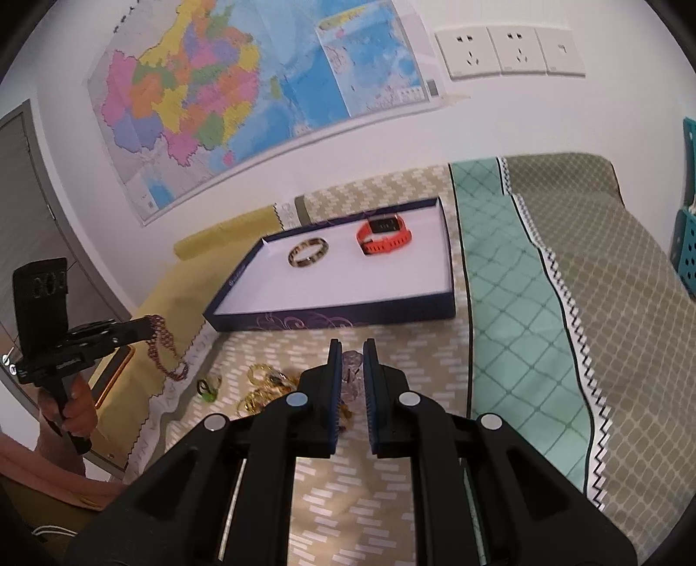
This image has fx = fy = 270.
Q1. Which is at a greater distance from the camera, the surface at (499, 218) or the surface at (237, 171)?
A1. The surface at (237, 171).

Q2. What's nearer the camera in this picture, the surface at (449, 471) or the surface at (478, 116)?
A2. The surface at (449, 471).

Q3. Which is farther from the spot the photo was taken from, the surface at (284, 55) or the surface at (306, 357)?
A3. The surface at (284, 55).

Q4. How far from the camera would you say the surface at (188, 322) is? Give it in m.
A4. Approx. 0.370 m.

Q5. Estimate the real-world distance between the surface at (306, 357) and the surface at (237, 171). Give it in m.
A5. Approx. 0.455 m.

